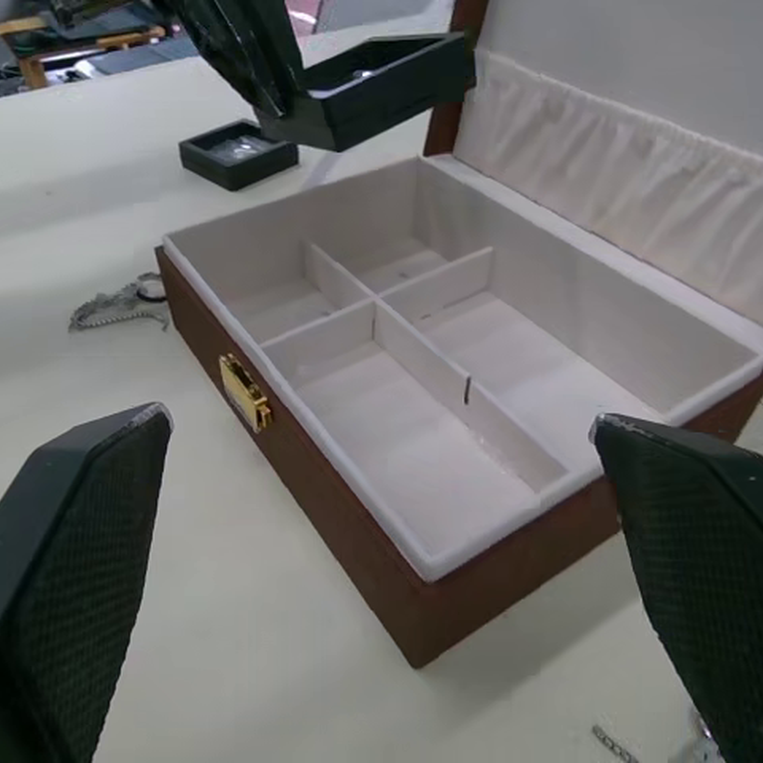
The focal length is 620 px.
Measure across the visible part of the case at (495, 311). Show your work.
Real size ≈ 22.4 cm
Edges: (274, 465), (734, 146)
Size in pixels = √((734 - 274)² + (465 - 146)²) = 560 px
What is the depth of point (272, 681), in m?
0.206
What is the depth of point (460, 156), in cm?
36.7
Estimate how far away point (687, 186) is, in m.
0.260
